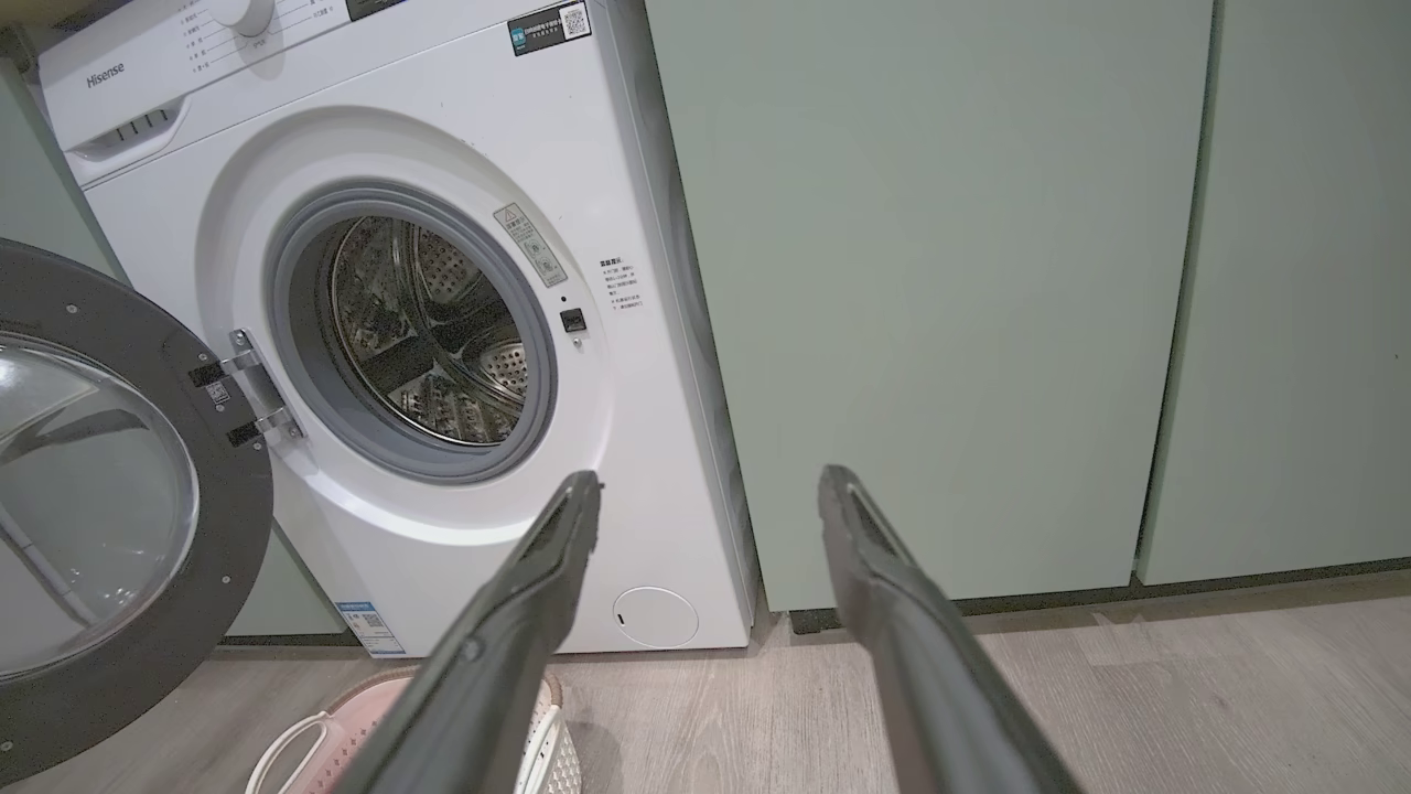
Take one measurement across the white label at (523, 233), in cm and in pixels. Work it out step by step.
Actual size: about 8.5 cm
Edge pixels: (504, 207), (559, 282)
Apparent size = sqrt((559 - 504)^2 + (282 - 207)^2) = 93 px
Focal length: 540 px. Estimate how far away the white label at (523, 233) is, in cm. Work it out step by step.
Depth = focal length * actual size / apparent size = 540 * 8.5 / 93 = 49.4 cm
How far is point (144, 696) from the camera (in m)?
0.501
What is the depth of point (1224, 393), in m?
0.502
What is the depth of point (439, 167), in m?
0.492
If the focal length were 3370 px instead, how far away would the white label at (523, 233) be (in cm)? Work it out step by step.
Depth = focal length * actual size / apparent size = 3370 * 8.5 / 93 = 308.0 cm
